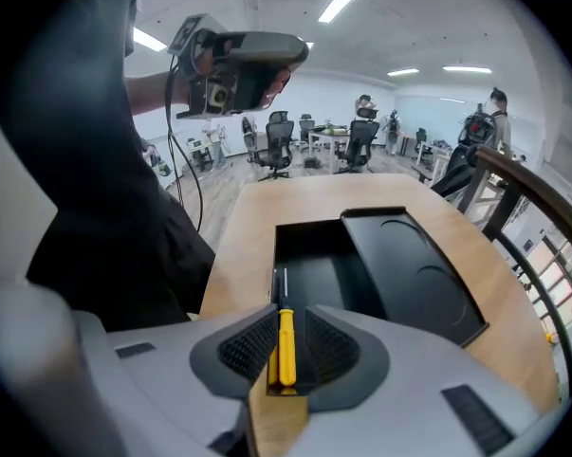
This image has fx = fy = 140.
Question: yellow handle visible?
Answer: yes

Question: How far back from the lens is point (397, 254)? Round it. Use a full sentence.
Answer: The scene depth at point (397, 254) is 17 cm.

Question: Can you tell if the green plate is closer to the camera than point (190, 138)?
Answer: There isn't a green plate in this view.

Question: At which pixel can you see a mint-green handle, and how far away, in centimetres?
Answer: I can't answer that: there isn't a mint-green handle in the photo.

